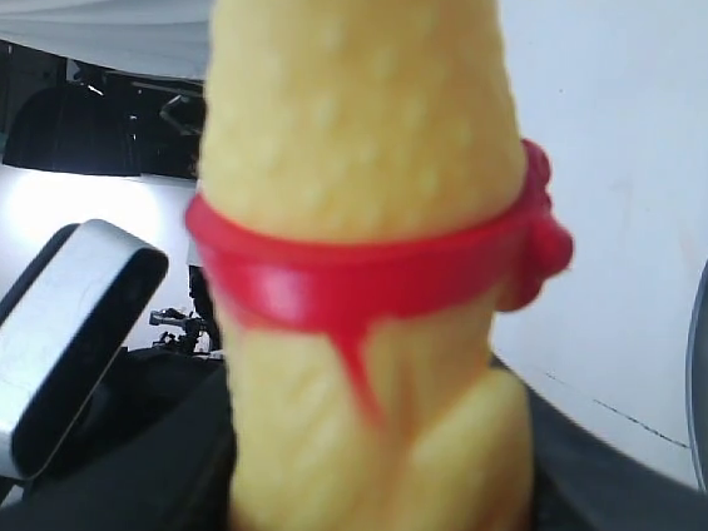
<question>Between the spot at (113, 177) and the spot at (429, 452), how far is it, in cm? Digits only.</question>
<answer>416.8</answer>
<question>Of the spot at (343, 242) and the spot at (113, 177), which has the smaller depth?</question>
<answer>spot at (343, 242)</answer>
<question>Please tell me the depth of the spot at (266, 107) as seen from the camera. Give it in cm. Digits only.</question>
<answer>6.7</answer>
<question>Estimate depth: the spot at (80, 231). Give it in cm. Digits only.</question>
<answer>21.0</answer>
<question>What is the distance between the camera and the spot at (610, 124), in cm? Digits only.</question>
<answer>40.1</answer>
<question>what's the real distance the spot at (610, 124) to the spot at (164, 6)
Give it in cm. Digits only.</question>
<answer>147.1</answer>
